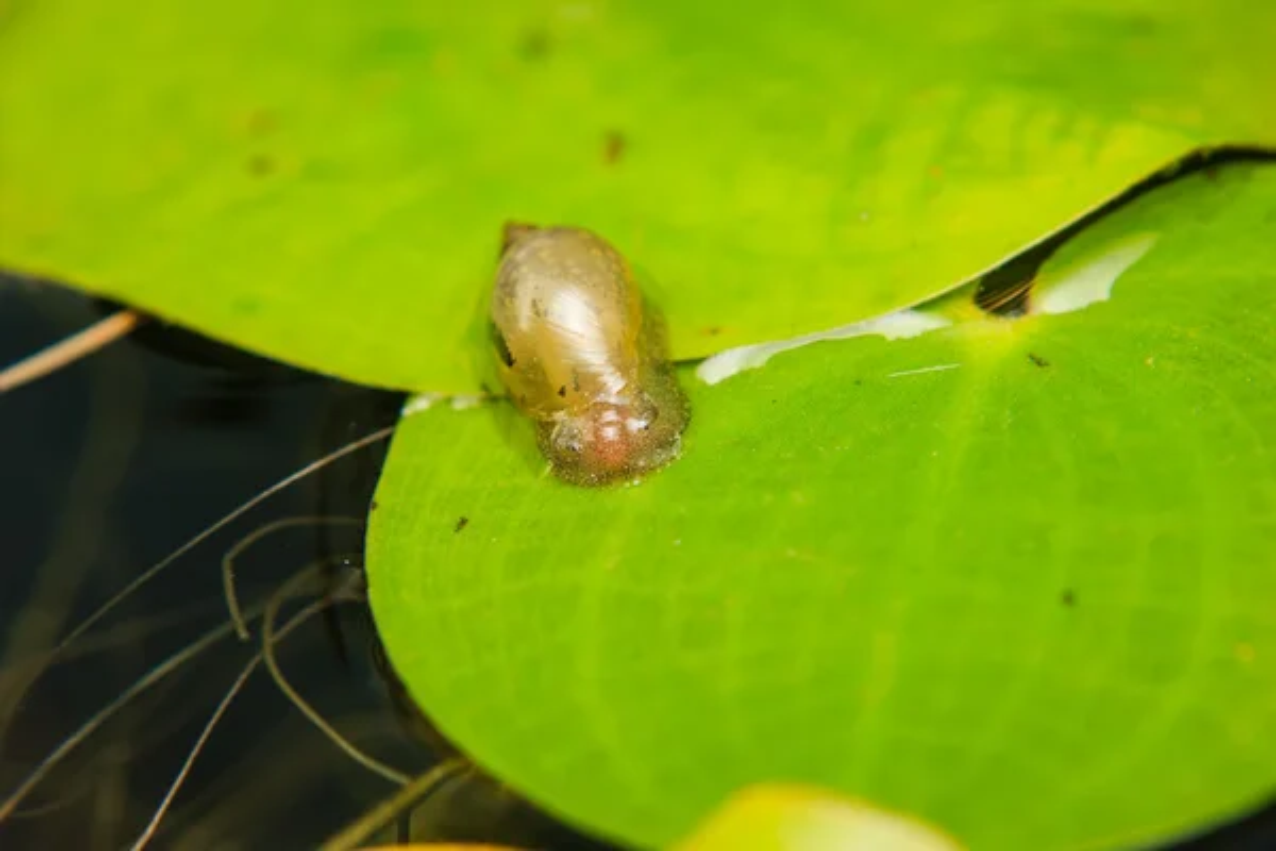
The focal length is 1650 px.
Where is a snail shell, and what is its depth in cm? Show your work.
Position in the image: (583, 356)
Edges: (528, 226), (634, 475)
Size in the image = √((634 - 528)² + (475 - 226)²) = 271 px
Actual size ≈ 1.5 cm
Distance from the camera = focal length · actual size / size in the image = 1650 · 1.5 / 271 = 9.1 cm
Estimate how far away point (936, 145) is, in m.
0.09
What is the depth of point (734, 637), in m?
0.08
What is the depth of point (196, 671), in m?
0.09
